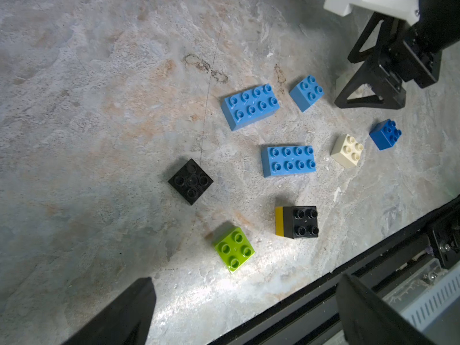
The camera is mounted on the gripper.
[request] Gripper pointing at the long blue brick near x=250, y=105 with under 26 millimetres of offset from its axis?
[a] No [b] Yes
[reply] [a]
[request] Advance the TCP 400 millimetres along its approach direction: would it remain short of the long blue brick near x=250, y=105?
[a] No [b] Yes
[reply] [a]
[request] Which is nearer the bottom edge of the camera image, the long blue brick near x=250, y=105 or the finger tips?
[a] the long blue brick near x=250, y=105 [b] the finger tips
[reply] [b]
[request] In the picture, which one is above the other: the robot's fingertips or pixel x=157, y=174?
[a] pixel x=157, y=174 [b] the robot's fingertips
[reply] [a]
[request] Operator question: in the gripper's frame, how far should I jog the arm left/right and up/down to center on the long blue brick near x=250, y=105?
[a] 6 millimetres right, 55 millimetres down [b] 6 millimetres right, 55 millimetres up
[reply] [b]
